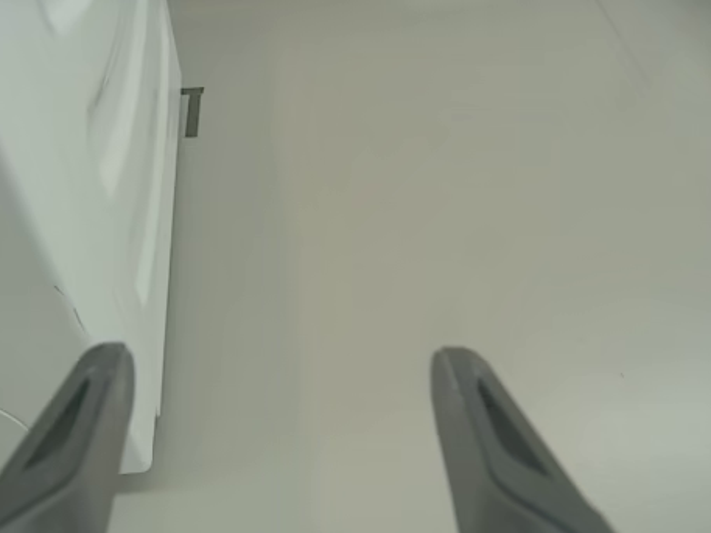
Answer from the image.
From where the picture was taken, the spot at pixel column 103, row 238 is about 0.37 meters away.
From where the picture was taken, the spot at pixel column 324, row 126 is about 0.69 meters away.
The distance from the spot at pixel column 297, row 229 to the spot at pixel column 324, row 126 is 0.13 meters.
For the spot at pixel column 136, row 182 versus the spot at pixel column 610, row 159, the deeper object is the spot at pixel column 610, row 159.
